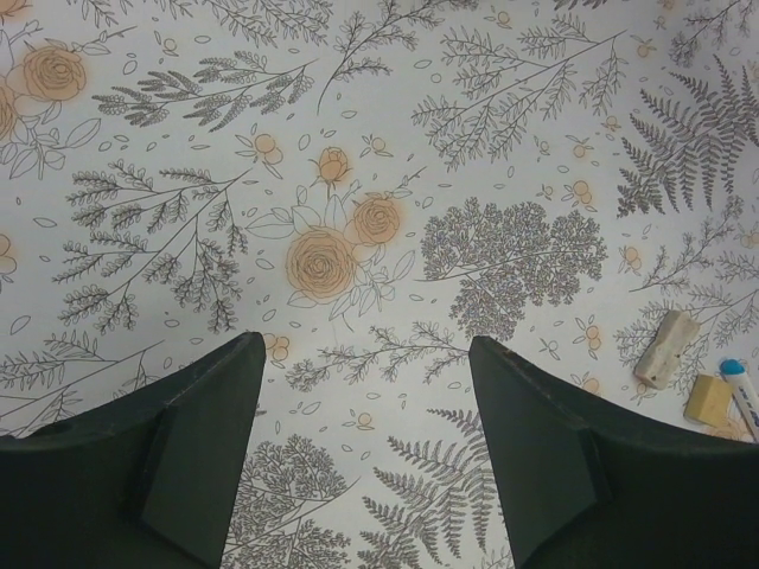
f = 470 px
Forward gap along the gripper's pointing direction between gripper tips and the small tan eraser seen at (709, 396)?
Still 67 millimeters.
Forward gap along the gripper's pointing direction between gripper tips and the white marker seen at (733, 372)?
Still 86 millimeters.
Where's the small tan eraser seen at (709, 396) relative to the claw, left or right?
Pretty sure it's right.
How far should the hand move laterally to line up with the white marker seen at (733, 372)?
263 millimeters to the right, approximately.
